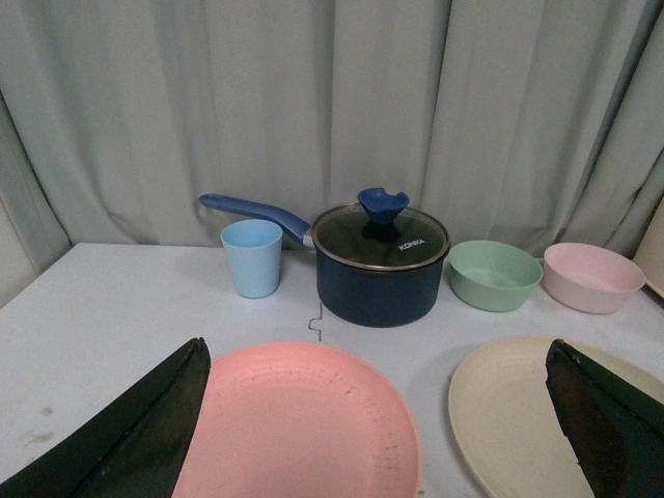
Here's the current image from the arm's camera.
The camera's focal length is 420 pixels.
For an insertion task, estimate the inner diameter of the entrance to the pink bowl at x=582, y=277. ~11.8 cm
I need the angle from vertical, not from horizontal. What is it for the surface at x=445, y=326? ~90 degrees
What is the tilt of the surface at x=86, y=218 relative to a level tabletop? ~76 degrees
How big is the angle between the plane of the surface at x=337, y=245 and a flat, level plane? ~5 degrees
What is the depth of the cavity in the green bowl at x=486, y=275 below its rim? ~4.1 cm
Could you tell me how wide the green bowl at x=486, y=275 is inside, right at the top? ~11.4 cm
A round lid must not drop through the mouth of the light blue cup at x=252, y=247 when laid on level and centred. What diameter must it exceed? ~6.7 cm
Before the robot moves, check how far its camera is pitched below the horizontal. ~30 degrees
